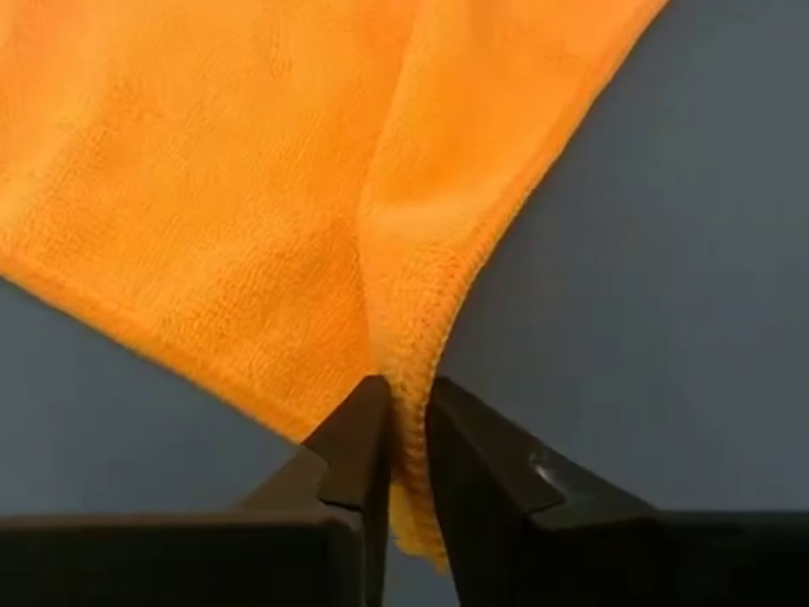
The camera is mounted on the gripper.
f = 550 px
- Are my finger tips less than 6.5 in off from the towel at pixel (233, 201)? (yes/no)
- yes
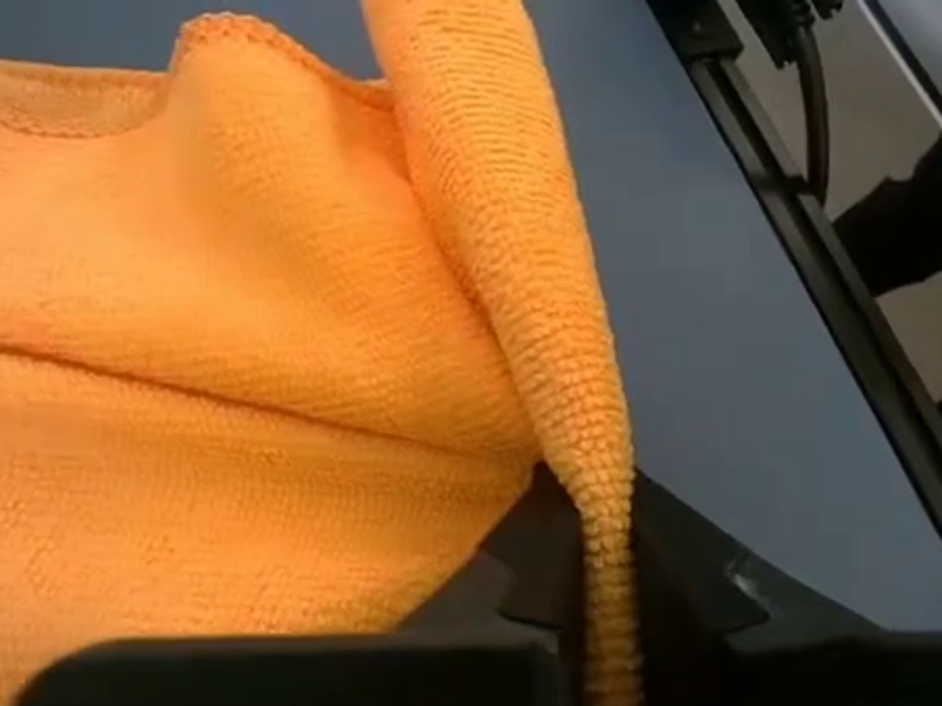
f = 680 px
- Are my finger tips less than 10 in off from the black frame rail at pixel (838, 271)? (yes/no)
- yes
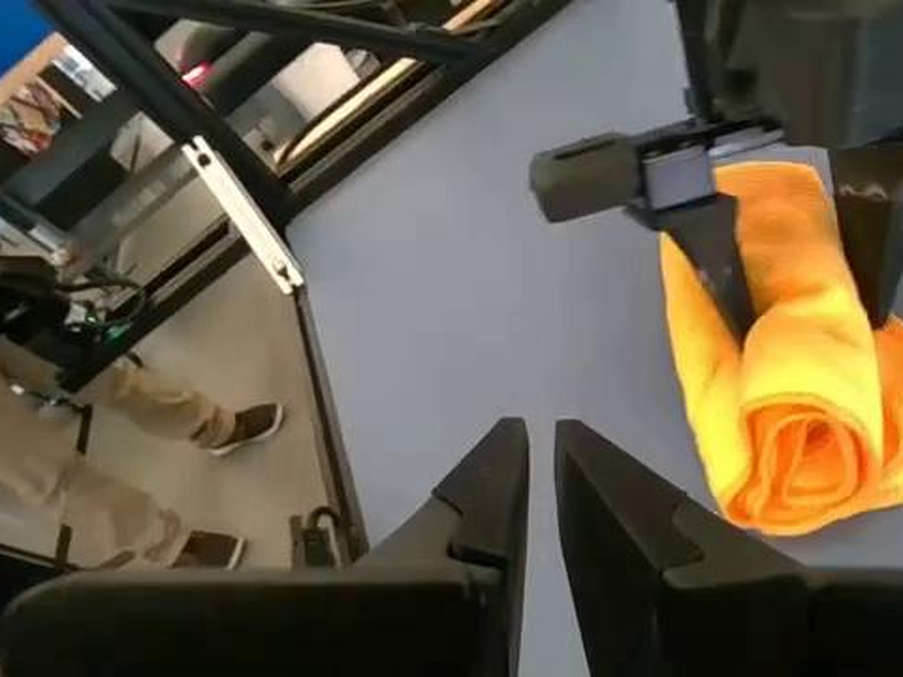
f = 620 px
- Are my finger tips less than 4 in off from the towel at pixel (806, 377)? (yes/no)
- no
